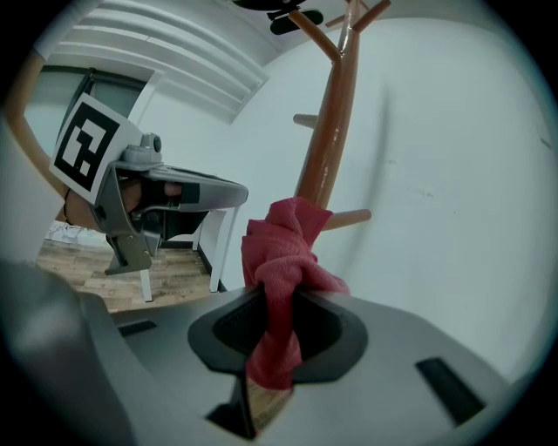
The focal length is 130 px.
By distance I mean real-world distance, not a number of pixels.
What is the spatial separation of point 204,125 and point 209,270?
1.340m

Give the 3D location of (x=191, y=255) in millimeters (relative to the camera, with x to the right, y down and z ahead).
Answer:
(-866, 345, 1121)

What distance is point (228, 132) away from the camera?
113.0cm

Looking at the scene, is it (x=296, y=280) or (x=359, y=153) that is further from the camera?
(x=359, y=153)

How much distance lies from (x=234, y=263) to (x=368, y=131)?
940 millimetres

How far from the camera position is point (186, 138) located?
0.929 meters

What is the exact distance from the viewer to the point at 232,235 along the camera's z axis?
0.849m

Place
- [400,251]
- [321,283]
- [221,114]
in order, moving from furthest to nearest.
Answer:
1. [221,114]
2. [400,251]
3. [321,283]

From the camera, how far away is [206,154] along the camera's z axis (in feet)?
3.522

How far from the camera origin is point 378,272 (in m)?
0.294

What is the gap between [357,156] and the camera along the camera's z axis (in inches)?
13.01

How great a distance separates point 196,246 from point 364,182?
1.518m

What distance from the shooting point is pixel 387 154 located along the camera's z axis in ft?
0.918

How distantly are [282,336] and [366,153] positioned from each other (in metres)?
0.443

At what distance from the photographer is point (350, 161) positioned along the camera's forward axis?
34.0cm

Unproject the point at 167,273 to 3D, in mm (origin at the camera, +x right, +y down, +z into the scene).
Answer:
(-848, 399, 777)

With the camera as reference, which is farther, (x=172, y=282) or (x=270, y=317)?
(x=172, y=282)
